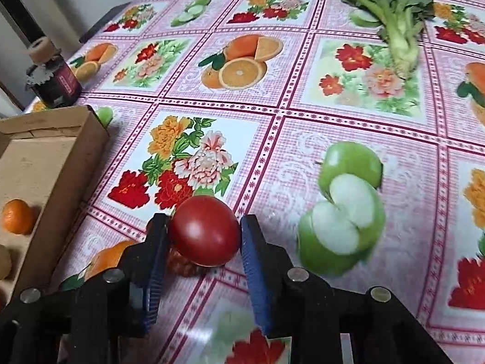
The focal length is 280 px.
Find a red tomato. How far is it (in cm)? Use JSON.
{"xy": [204, 230], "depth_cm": 11.1}
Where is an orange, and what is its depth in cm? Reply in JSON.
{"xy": [18, 217], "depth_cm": 20.5}
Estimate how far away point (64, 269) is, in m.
0.188
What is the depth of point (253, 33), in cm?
28.9
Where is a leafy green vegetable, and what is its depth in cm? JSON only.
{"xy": [398, 4], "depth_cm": 21.0}
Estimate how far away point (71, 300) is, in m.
0.071
